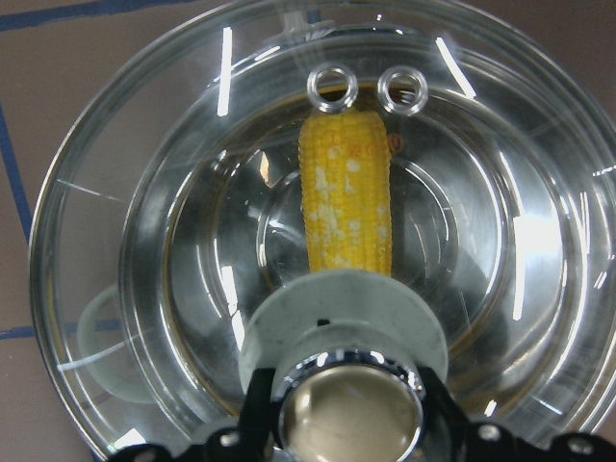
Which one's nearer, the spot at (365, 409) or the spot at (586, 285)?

The spot at (365, 409).

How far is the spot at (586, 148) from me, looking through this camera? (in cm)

The depth is 19.5 centimetres.

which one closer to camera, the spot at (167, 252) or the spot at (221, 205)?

The spot at (167, 252) is closer.

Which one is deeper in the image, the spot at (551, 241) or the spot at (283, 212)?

the spot at (283, 212)

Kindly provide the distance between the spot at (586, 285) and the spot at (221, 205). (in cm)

Looks like 20.7 centimetres.

